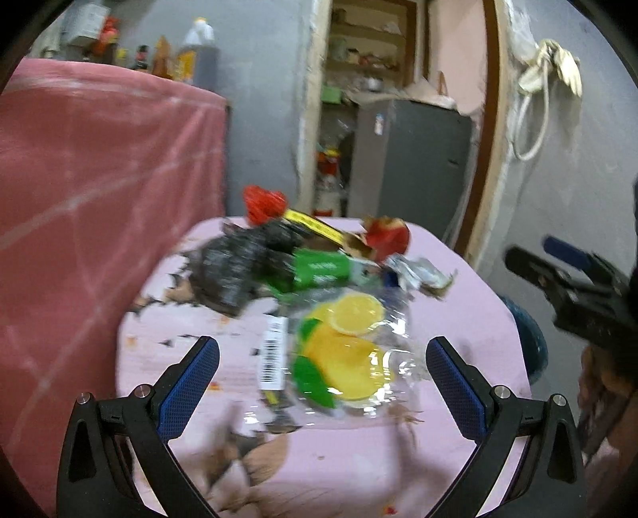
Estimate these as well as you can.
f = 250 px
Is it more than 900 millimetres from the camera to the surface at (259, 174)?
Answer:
No
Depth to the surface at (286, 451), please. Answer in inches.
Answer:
4.8 inches
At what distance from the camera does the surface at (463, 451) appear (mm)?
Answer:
116 millimetres
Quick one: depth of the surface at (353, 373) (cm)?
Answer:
15.0 centimetres
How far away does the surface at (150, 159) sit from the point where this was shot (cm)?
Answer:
23.2 centimetres
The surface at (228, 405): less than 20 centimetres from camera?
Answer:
Yes
